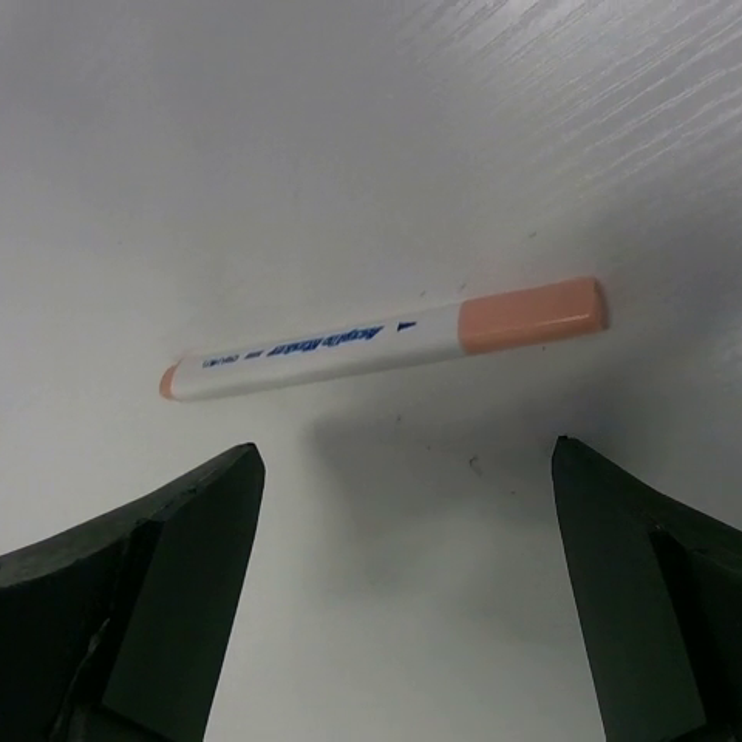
you're the gripper. is the thick pink marker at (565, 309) less than 2cm from your fingertips?
Answer: no
